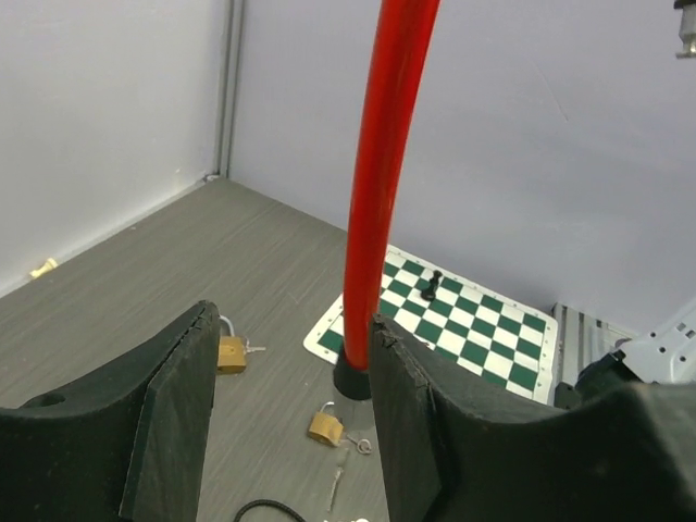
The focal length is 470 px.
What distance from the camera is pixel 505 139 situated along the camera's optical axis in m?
0.79

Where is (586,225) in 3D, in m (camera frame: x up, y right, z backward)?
(0.058, 0.387, -0.804)

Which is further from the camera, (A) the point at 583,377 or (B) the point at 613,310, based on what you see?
(B) the point at 613,310

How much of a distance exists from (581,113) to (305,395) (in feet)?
1.89

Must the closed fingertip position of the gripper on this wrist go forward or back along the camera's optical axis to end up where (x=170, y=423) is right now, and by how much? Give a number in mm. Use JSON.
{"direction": "back", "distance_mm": 65}

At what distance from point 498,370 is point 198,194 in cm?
63.4

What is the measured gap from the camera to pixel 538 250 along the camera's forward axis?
854mm

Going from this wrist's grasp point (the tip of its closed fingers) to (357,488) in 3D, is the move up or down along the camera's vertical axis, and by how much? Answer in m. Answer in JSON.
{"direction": "down", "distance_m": 0.231}

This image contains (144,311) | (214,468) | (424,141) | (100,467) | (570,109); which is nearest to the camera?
(100,467)

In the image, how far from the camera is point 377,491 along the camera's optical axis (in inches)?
20.46

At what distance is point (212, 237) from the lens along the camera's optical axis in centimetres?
81.7

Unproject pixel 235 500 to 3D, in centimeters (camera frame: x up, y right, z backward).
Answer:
(-24.6, -11.6, -47.0)

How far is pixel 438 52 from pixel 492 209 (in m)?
0.28

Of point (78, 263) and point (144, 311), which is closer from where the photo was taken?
point (144, 311)

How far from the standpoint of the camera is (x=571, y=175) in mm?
777

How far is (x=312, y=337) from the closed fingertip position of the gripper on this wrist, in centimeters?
54.1

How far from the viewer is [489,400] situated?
3.11 inches

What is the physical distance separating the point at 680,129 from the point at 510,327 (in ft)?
1.21

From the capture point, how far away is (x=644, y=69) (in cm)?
68.0

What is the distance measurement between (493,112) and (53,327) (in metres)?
0.72

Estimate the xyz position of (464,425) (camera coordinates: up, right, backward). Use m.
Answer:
(-0.021, 0.015, -0.062)

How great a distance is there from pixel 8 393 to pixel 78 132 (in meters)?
0.37

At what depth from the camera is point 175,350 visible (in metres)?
0.10

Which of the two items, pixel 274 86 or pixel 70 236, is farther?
pixel 274 86

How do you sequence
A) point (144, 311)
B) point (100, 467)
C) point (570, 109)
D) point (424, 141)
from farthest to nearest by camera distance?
point (424, 141) > point (570, 109) > point (144, 311) > point (100, 467)

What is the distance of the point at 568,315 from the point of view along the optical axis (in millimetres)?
872

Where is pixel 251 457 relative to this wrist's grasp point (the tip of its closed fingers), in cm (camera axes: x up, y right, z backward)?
(-19.9, -9.0, -36.4)
